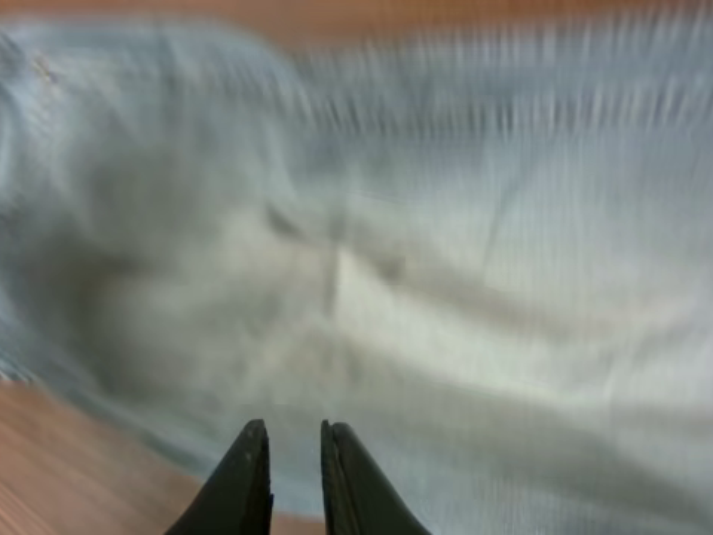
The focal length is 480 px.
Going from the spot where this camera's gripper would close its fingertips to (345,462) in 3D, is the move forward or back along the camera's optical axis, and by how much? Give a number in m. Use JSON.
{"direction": "back", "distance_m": 0.021}

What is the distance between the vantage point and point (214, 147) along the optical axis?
0.25 m

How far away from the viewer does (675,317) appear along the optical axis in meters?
0.18

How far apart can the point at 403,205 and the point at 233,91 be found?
11.3cm

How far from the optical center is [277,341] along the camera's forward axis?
23.5cm

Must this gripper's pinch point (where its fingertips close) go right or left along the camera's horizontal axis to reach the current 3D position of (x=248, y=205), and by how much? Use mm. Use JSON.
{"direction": "left", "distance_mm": 45}

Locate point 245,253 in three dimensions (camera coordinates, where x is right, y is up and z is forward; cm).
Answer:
(-5.7, 0.7, 24.3)

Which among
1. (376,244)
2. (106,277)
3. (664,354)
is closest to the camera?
(664,354)

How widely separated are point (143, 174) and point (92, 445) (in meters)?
0.16

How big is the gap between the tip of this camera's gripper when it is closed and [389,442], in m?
0.13

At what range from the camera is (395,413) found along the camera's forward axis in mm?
214

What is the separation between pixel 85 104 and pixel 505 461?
30.5cm

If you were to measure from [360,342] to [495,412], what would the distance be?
0.206 ft

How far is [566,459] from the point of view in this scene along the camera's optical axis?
0.19 meters

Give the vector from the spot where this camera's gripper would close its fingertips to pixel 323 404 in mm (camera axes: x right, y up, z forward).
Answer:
(-6, -30, 131)

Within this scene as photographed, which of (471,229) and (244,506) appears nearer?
(244,506)

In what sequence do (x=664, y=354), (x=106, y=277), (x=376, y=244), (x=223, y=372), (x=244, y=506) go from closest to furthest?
1. (x=244, y=506)
2. (x=664, y=354)
3. (x=376, y=244)
4. (x=223, y=372)
5. (x=106, y=277)

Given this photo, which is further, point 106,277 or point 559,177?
point 106,277

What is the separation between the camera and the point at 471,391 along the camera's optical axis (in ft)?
0.67

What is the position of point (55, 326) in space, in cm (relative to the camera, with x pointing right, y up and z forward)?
(-19.0, -3.7, 28.5)

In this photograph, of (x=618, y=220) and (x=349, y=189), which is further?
(x=349, y=189)

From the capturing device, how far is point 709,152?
0.604ft

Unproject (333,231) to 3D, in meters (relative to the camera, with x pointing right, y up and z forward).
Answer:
(-0.011, 0.017, 0.228)

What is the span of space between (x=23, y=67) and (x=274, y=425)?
0.972ft

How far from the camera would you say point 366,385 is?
219mm

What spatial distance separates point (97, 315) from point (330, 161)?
16.9 centimetres

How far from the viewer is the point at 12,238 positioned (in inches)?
11.86
